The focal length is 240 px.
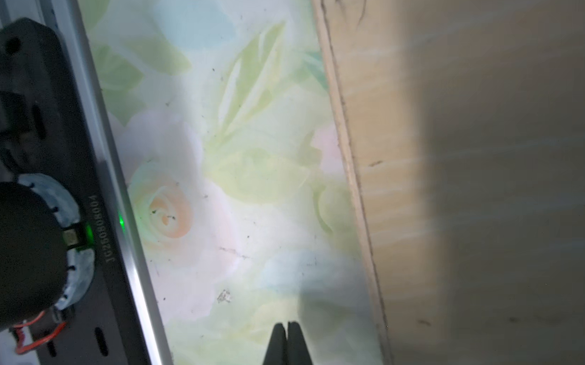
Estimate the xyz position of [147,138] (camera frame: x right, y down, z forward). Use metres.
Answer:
(-0.071, -0.020, 0.115)

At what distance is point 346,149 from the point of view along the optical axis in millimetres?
88

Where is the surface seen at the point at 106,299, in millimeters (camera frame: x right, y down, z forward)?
(-96, 57, 115)

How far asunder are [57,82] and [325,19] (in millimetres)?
129

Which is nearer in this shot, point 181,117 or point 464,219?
point 464,219

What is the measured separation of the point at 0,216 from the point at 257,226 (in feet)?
0.34

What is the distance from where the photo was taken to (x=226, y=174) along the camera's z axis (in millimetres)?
109

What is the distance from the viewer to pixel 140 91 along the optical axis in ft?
0.37

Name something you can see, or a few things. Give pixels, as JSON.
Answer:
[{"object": "flat board", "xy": [490, 197]}]

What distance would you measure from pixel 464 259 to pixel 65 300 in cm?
18.0

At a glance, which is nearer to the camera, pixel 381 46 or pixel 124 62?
pixel 381 46

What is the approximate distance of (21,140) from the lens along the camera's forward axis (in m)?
0.12

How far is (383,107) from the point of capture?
0.09m

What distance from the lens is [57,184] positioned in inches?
4.43

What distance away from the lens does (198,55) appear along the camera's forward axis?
10.7 centimetres

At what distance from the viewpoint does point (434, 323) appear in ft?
0.28

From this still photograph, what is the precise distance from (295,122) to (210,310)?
0.10 m

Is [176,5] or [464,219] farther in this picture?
[176,5]
